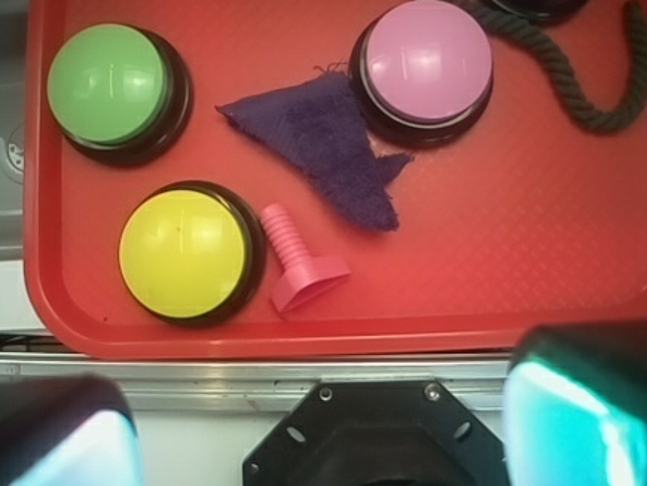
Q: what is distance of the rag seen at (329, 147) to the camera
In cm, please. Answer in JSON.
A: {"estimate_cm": 29.1}
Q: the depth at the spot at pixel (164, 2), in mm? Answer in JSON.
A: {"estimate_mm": 309}
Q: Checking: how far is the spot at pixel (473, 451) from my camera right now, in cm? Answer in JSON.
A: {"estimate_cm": 27.1}
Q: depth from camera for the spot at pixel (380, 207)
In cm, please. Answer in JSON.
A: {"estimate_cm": 27.5}
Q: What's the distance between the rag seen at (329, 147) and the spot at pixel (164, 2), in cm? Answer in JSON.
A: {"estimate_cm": 14.7}
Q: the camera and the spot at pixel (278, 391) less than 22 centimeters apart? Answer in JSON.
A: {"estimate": false}
